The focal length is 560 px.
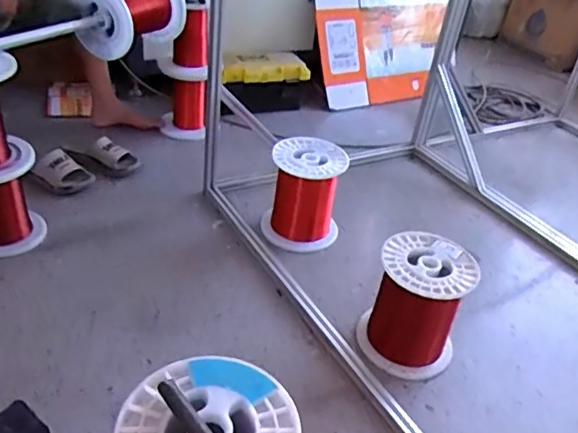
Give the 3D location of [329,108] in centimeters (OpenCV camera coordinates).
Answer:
(15.3, -40.9, 210.6)

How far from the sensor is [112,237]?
140.7cm

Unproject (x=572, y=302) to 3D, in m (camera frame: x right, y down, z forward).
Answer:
(0.712, 0.217, 1.399)

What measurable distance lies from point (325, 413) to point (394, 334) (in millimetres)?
227

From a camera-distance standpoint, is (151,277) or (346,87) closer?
(151,277)

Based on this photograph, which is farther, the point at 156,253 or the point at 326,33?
the point at 326,33

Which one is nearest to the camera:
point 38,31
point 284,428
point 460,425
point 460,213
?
point 284,428

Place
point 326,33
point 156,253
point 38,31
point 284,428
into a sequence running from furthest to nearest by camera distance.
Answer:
point 326,33, point 156,253, point 38,31, point 284,428

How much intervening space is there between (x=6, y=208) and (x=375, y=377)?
96.8cm

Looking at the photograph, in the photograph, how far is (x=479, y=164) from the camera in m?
1.85

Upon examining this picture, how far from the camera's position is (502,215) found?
1.69m

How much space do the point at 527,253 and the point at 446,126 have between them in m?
0.57

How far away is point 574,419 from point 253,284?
0.74 m

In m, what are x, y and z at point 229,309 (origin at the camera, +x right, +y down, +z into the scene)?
(-0.136, 0.212, 1.272)

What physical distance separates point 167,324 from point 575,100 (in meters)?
1.90

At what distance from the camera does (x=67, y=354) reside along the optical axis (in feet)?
3.64

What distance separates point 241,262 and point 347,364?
1.308 feet

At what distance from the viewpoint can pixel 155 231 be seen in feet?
4.76

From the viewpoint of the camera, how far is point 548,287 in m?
1.44

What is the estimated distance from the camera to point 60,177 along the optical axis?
150.2 centimetres

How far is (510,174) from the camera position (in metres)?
1.87

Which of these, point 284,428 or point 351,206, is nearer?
point 284,428

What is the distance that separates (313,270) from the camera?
4.582 ft
